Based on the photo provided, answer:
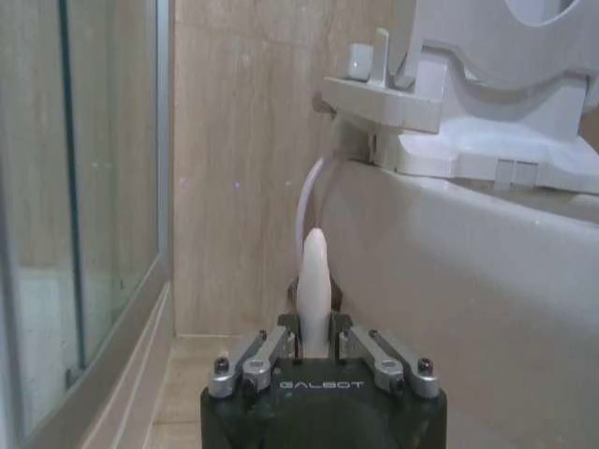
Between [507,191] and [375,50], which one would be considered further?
[375,50]

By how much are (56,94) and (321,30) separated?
0.57 meters

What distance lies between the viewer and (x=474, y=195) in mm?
329

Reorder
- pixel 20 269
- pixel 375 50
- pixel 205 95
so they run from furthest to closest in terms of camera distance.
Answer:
pixel 205 95
pixel 375 50
pixel 20 269

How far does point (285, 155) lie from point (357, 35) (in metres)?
0.29

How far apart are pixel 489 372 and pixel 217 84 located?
667mm

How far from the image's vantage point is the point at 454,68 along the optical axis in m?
0.47

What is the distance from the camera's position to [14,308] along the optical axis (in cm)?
31.6

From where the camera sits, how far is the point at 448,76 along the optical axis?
0.47 m

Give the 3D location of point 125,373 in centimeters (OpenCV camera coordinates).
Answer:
(-32.3, 20.0, 55.5)

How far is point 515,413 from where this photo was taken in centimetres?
28.1

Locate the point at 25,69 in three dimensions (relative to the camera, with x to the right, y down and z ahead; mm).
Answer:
(-278, -120, 306)

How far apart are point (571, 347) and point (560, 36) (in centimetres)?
42.4

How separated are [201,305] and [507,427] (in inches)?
25.72

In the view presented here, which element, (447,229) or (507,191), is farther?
(507,191)

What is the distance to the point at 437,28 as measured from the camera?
17.60 inches

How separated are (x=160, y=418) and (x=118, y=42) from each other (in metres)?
0.52

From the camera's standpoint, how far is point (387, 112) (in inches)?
11.90

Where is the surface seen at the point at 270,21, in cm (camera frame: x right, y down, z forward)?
(-7.5, -36.5, 71.2)

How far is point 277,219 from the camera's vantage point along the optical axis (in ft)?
2.58

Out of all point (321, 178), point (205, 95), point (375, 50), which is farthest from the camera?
point (205, 95)

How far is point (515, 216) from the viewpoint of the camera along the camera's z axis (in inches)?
11.00
